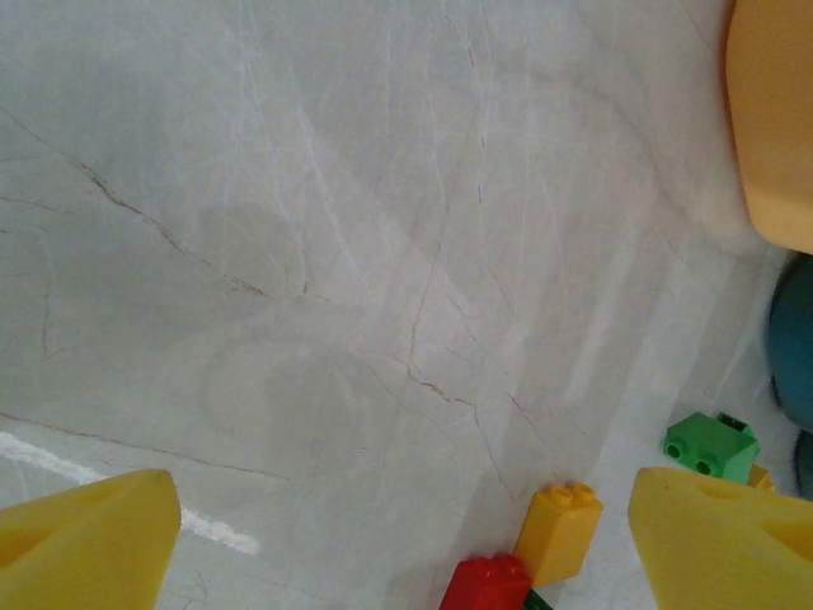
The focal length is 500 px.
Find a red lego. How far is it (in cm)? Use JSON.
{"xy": [484, 583], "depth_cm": 19.9}
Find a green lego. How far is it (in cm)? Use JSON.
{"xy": [709, 445], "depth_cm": 25.3}
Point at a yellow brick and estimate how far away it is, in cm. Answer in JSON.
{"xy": [563, 517], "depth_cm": 21.0}
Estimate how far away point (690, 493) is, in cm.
7.6
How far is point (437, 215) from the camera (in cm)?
15.0
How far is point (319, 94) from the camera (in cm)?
12.2
